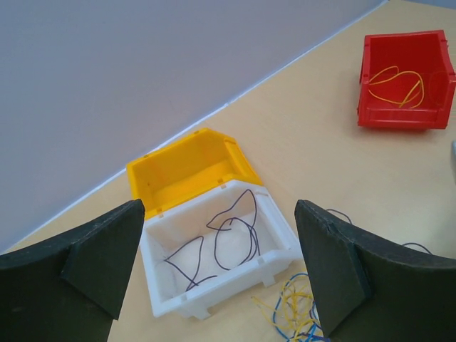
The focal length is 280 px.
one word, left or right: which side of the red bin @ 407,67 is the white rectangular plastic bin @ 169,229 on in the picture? left
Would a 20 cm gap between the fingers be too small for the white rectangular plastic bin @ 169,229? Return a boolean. false
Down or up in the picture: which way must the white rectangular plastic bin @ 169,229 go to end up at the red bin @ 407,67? up
